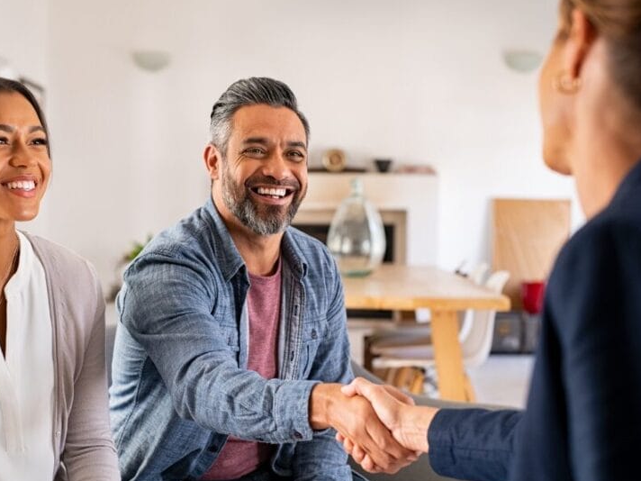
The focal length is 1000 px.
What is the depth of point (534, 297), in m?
7.996
